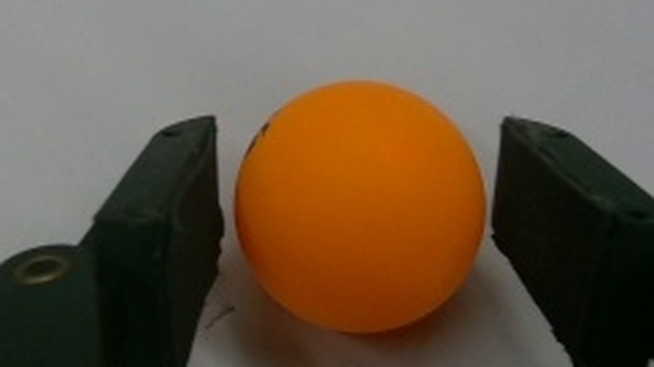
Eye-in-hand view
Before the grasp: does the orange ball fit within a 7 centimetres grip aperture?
yes
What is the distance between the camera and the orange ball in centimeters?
7.6 centimetres
